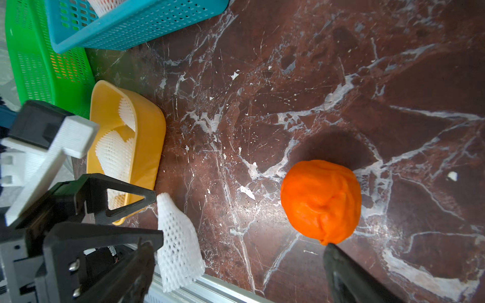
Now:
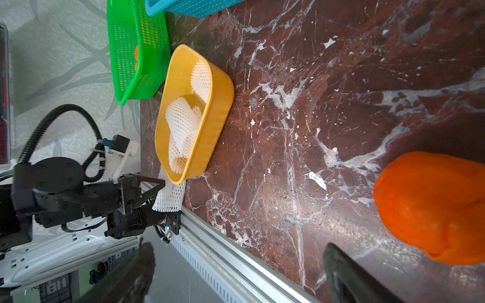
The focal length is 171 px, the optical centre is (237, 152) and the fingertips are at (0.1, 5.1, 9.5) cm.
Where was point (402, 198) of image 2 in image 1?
[293, 204]
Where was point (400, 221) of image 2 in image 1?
[296, 221]
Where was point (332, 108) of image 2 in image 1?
[246, 129]
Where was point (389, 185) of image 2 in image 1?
[286, 193]
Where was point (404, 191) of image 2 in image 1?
[293, 197]
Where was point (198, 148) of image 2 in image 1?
[135, 181]
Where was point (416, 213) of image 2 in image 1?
[302, 214]
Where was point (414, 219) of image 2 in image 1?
[302, 218]
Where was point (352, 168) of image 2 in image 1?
[269, 177]
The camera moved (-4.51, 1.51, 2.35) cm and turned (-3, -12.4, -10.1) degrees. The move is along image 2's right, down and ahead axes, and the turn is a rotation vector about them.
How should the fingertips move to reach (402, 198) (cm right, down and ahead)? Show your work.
Same point in image 1: (293, 204)
Lens distortion: small
Corrected for the turn = (293, 204) rotated by (3, 12.4, 10.1) degrees = (326, 212)
Shift in x = 326 - 402 = -76 px
Pixels from centre = 326 - 237 = 89 px
Depth = (focal length * move right - pixels from centre * move ahead) / shift = (171 * (-4.51) - 89 * 2.35) / (-76) = (-771.21 - 209.15) / (-76) = -980.36 / (-76) = 12.9 cm
Right of the camera: about 12.5 cm
Down from the camera: about 3.3 cm
From the fingertips = (right, down, depth) - fingertips = (12.5, 3.3, 12.9) - (0.1, 5.1, 9.5) = (12.4, -1.8, 3.4) cm
Is that point where the fingertips would close? no
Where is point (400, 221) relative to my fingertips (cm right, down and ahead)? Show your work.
Same point in image 1: (296, 221)
Lens distortion: small
Corrected for the turn = (296, 221) rotated by (3, 12.4, 10.1) degrees = (325, 230)
Shift in x = 325 - 400 = -75 px
Pixels from centre = 325 - 237 = 88 px
Depth = (focal length * move right - pixels from centre * move ahead) / shift = (171 * (-4.51) - 88 * 2.35) / (-75) = (-771.21 - 206.8) / (-75) = -978.01 / (-75) = 13.0 cm
Right of the camera: about 12.5 cm
Down from the camera: about 4.9 cm
From the fingertips = (right, down, depth) - fingertips = (12.5, 4.9, 13.0) - (0.1, 5.1, 9.5) = (12.4, -0.2, 3.5) cm
Is that point where the fingertips would close? no
